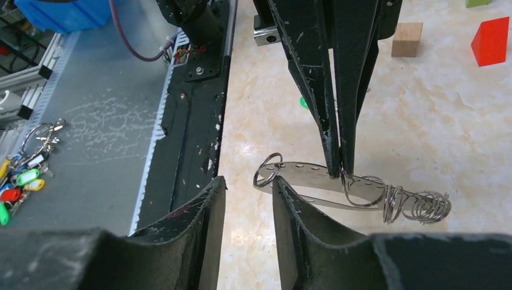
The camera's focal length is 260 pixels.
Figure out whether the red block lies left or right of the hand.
right

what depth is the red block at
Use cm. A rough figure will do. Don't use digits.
twenty-nine centimetres

